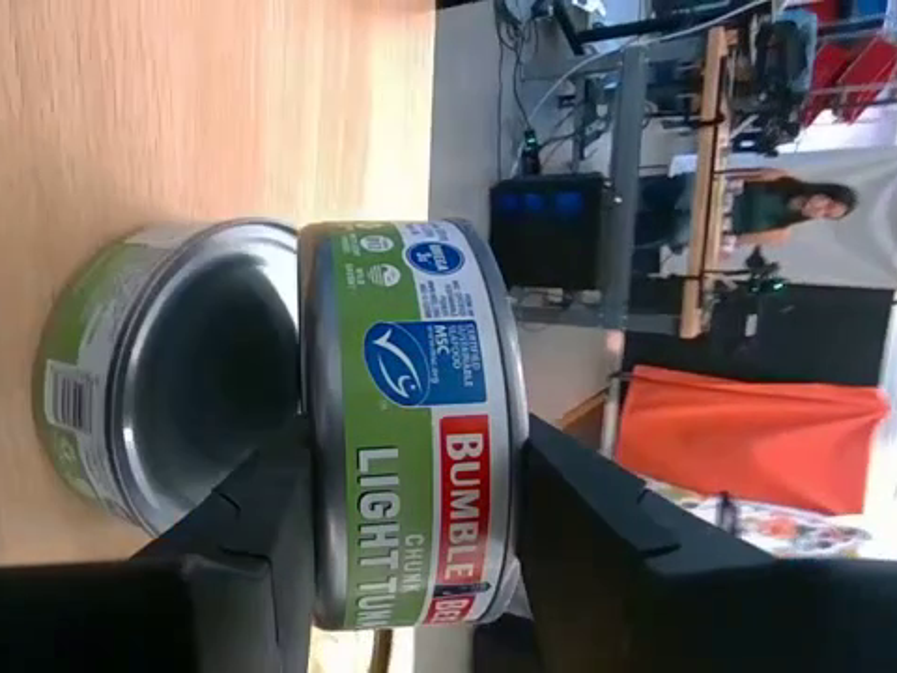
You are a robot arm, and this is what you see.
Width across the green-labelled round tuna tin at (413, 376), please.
The green-labelled round tuna tin at (413, 376): about 32mm.

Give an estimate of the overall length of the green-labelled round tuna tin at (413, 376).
Approximately 66mm.

